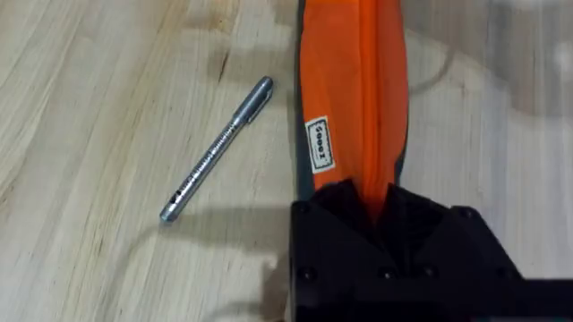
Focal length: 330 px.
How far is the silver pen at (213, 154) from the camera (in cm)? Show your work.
Physical span ≈ 14.2 cm
Endpoints: (163, 221), (271, 80)
Apparent span = sqrt((271 - 163)^2 + (221 - 80)^2) = 178 px
Distance from the camera = focal length * physical span / apparent span = 330 * 14.2 / 178 = 26.3 cm
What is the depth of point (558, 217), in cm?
26.0
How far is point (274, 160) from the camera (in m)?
0.27
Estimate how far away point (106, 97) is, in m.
0.28
